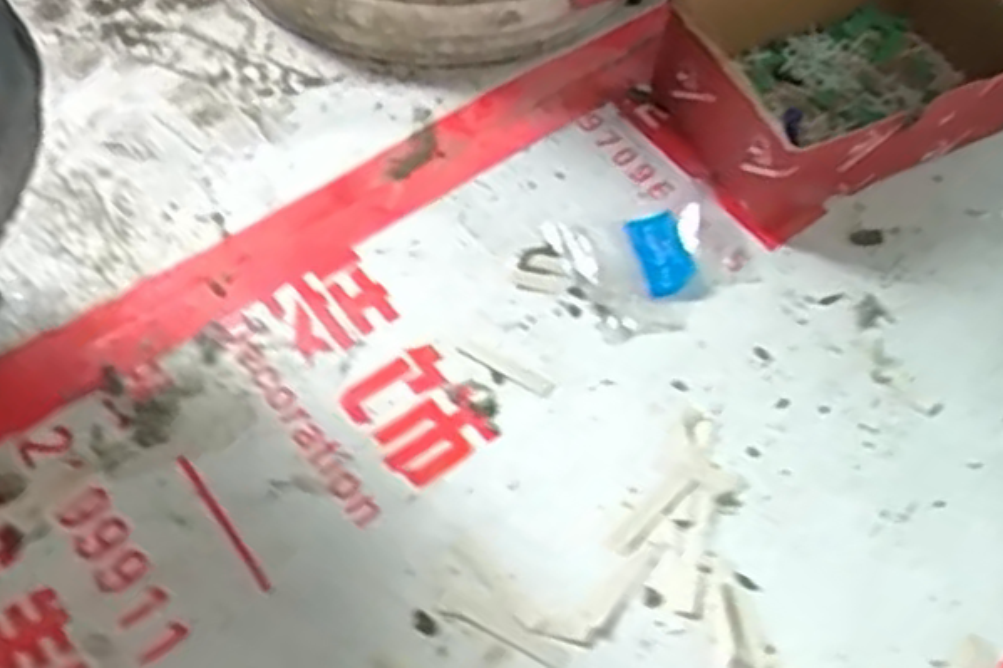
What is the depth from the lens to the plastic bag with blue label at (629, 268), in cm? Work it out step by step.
Opposite edges: (513, 284), (746, 243)
Actual span parallel to the image plane: about 12.4 cm
Span in pixels = sqrt((746 - 513)^2 + (284 - 243)^2) = 237 px
Focal length: about 1100 px
Depth = focal length * actual span / span in pixels = 1100 * 12.4 / 237 = 57.6 cm
